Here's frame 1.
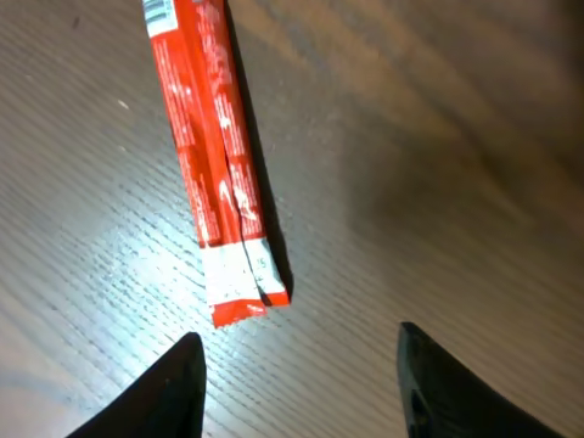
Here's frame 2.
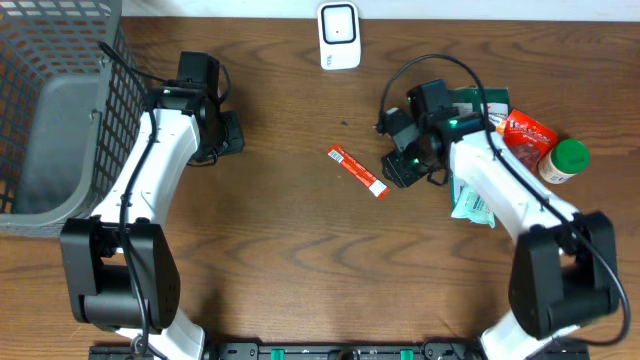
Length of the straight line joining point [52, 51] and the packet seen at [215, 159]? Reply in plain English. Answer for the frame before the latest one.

Roughly 3.3 inches.

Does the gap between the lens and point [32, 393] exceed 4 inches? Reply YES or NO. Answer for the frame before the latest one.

YES.

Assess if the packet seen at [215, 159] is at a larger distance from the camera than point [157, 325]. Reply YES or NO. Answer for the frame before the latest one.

NO.

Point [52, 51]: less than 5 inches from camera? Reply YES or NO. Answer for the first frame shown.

NO.

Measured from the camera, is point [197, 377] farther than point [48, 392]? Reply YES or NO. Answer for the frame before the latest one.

NO.

